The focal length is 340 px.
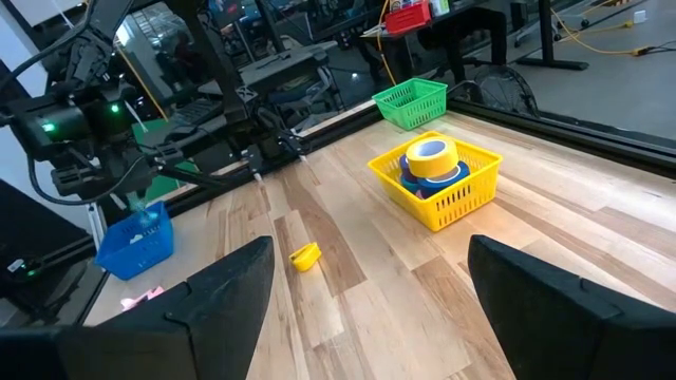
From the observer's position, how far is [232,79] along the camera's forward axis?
2.242ft

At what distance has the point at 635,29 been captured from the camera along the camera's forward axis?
288.0 centimetres

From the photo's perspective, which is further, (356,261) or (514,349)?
(356,261)

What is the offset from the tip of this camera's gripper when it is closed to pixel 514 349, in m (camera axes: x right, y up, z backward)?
(0.032, -0.021, 0.026)

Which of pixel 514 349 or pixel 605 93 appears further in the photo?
pixel 605 93

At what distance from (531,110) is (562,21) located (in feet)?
7.208

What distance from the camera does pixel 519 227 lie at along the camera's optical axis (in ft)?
1.190

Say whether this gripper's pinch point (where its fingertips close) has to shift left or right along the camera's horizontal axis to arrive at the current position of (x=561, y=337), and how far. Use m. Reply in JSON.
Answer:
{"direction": "right", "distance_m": 0.034}

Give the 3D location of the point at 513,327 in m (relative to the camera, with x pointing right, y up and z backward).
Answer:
(0.042, -0.034, -0.084)

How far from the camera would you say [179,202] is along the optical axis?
76.7 centimetres

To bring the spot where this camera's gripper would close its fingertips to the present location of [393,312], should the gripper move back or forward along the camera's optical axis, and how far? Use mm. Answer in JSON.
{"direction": "forward", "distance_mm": 219}

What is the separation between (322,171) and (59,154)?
40.4 centimetres

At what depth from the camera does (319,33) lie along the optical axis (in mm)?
3086

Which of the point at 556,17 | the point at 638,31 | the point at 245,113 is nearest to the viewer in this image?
the point at 245,113

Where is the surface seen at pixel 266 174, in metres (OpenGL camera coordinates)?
(-0.170, 0.035, -0.762)

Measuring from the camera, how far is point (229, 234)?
1.924ft

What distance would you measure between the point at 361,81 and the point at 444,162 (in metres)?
3.276

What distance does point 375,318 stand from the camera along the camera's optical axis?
0.330 meters

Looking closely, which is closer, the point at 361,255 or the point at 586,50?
the point at 361,255

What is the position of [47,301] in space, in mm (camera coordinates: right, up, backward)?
(-577, -216, -660)

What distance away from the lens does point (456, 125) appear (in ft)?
2.072

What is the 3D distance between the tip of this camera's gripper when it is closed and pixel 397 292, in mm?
257

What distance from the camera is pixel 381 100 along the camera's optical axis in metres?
0.752

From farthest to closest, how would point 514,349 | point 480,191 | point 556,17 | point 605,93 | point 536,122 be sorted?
point 556,17 > point 605,93 > point 536,122 > point 480,191 > point 514,349

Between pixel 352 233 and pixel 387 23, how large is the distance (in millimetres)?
2259

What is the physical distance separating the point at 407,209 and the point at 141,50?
335.0cm

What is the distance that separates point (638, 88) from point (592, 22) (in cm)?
144.1
